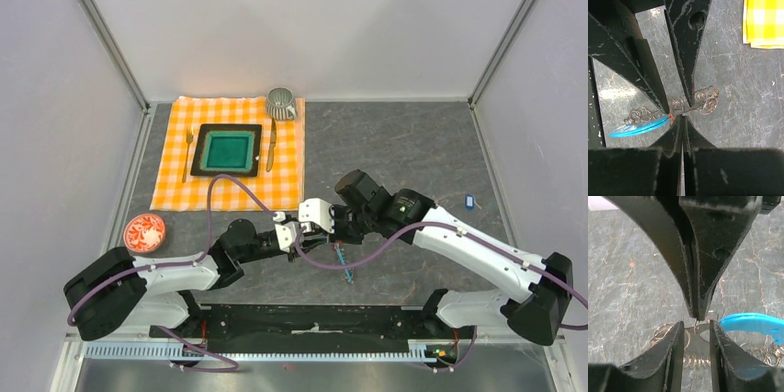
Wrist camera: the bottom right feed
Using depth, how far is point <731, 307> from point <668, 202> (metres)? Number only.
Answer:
0.306
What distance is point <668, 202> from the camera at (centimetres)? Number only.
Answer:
7.1
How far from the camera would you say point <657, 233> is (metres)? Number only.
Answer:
0.094
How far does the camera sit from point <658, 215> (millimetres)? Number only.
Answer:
77
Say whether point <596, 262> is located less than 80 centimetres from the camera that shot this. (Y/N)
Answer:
Y
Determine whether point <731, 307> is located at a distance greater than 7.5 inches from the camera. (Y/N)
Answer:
Y
